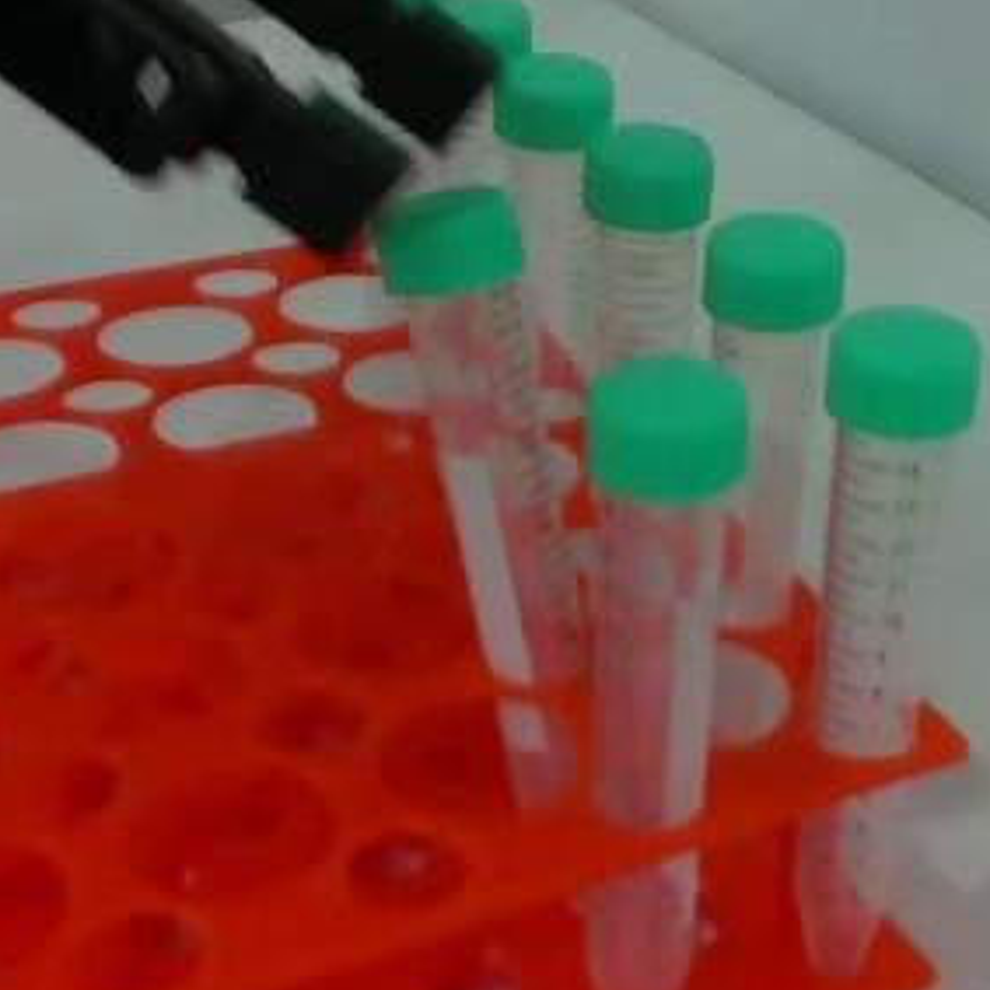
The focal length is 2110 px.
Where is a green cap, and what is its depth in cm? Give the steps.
Pixel: (669, 421)
Edge pixels: (589, 430), (746, 430)
Size in pixels = 746 - 589 = 157 px
True size ≈ 2.1 cm
Depth = focal length · true size / size in pixels = 2110 · 2.1 / 157 = 28.2 cm
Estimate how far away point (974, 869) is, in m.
0.404
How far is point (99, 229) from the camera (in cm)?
61.6
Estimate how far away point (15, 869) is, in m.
0.338
